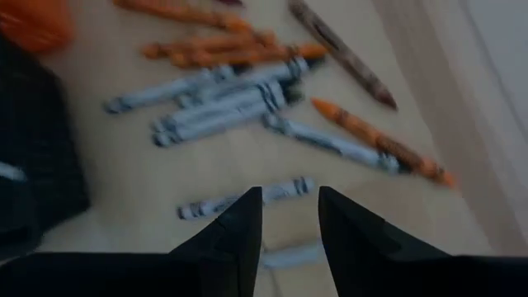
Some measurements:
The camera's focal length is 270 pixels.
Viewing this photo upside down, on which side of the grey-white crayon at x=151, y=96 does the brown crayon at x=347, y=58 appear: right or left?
left

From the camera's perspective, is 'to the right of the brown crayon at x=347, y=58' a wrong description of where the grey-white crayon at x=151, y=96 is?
yes

